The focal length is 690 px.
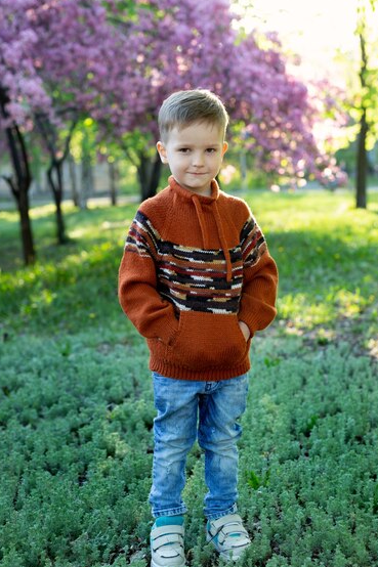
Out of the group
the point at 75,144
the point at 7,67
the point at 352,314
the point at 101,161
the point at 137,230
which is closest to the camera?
the point at 137,230

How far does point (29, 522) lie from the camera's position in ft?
11.2

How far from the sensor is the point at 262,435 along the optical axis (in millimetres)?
4370

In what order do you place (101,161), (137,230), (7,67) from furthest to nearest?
(101,161), (7,67), (137,230)

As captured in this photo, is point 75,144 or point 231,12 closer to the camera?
point 231,12

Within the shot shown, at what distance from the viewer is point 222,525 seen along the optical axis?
10.4 feet

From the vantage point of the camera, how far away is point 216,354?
281 centimetres

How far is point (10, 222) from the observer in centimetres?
2955

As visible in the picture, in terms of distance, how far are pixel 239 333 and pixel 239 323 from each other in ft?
0.18

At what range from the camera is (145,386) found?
5.36 meters

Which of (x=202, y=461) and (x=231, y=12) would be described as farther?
(x=231, y=12)

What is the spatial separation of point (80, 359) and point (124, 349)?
0.52 meters

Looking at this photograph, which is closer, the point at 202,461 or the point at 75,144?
the point at 202,461

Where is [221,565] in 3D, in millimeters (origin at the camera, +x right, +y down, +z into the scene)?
(144, 1235, 3026)

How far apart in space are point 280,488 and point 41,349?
3.57 meters

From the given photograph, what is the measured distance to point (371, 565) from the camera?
297 cm

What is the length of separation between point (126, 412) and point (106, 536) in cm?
155

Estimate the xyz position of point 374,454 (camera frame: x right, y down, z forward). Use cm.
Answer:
(104, 96, 387)

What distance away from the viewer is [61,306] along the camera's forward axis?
8.61 meters

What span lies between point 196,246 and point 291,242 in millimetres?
10284

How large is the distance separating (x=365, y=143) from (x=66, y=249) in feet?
29.8

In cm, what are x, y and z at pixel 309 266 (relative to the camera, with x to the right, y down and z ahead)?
(179, -25, 1023)

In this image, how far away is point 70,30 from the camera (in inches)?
464
